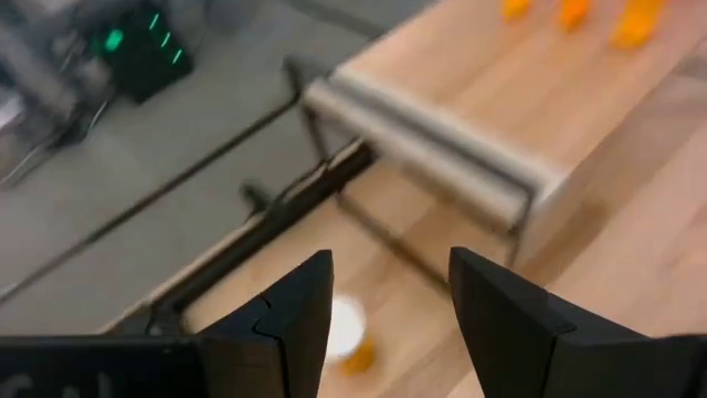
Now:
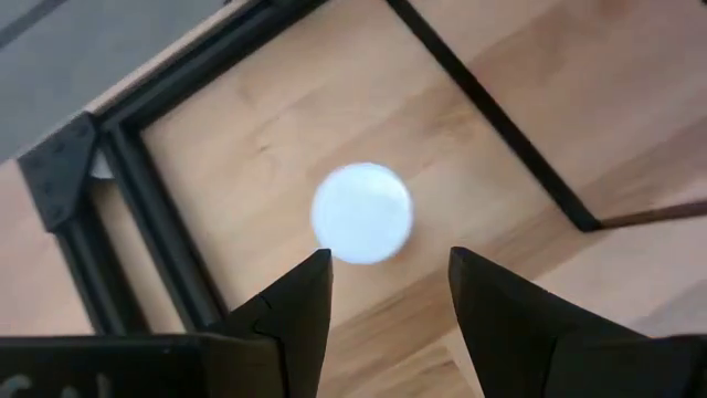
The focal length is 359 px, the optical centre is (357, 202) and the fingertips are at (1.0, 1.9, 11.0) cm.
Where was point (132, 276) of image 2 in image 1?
out of view
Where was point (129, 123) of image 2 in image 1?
[177, 305]
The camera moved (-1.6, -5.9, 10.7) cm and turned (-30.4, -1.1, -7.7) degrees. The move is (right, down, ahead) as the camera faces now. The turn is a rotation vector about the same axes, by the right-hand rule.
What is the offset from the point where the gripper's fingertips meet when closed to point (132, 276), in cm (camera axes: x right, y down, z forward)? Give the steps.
Match in image 1: out of view, so can't triangulate
Depth by eye ~ 22.5 cm
Right of the camera ~ -14.3 cm
Down from the camera ~ 4.7 cm
Offset = (right, down, depth) - fingertips = (-14.3, 4.7, 22.5) - (1.0, 1.9, 11.0) = (-15.3, 2.8, 11.5) cm
Would closing now pinch that exact spot? no
